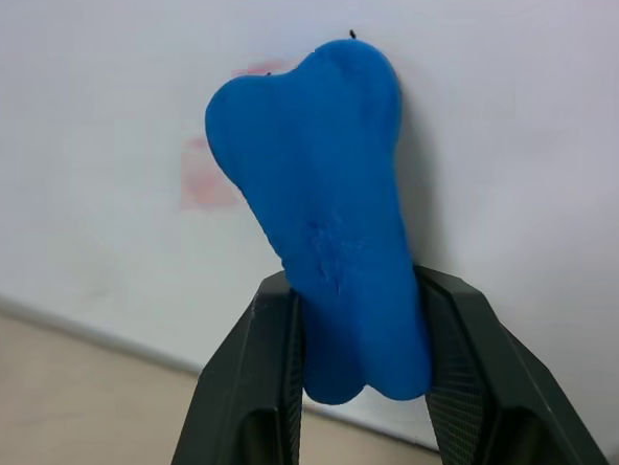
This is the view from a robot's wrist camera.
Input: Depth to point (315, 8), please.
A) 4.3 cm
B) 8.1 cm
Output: B)
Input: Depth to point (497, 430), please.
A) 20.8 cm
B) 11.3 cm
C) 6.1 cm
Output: C)
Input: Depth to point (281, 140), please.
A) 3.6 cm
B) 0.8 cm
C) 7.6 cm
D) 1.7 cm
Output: C)
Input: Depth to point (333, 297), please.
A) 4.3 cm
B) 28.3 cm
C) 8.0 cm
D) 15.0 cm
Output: C)
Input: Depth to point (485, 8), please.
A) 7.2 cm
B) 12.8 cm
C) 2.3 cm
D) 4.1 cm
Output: A)
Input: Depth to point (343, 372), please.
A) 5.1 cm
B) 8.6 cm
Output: B)
